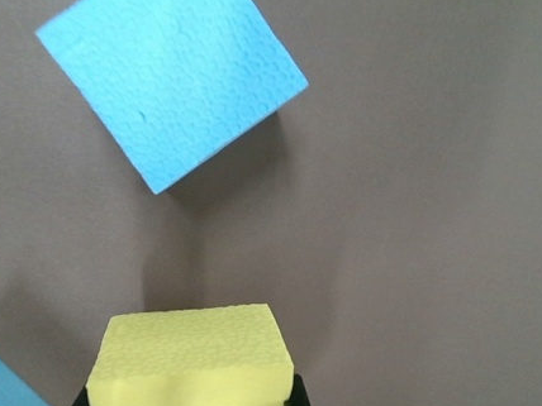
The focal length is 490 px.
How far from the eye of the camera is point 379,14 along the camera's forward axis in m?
0.213

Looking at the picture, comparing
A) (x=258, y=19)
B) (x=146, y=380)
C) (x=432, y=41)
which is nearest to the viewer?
(x=146, y=380)

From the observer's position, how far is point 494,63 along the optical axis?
222mm

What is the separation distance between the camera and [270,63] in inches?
5.87

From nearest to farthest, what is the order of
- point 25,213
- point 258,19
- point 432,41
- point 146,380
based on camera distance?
1. point 146,380
2. point 258,19
3. point 25,213
4. point 432,41

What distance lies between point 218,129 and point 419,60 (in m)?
0.111

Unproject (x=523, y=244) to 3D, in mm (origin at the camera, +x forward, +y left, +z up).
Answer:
(230, -113, -19)

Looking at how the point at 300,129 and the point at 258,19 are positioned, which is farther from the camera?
the point at 300,129

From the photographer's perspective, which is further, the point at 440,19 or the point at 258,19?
the point at 440,19

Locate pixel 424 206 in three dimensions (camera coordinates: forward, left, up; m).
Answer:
(0.222, -0.067, -0.002)

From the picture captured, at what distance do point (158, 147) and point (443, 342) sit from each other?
0.160 m

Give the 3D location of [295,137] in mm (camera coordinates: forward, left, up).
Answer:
(211, -10, 28)

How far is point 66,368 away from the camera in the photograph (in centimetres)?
20.3

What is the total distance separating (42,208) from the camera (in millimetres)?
197

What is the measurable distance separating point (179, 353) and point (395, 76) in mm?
148

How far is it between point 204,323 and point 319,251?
0.073m

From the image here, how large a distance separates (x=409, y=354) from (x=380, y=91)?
118 millimetres

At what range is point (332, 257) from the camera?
0.713 ft

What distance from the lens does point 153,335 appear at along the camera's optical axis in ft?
0.494

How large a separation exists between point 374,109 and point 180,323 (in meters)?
0.122

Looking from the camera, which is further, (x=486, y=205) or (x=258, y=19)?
(x=486, y=205)

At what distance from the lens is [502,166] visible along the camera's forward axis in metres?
0.225

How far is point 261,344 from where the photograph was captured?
0.468ft
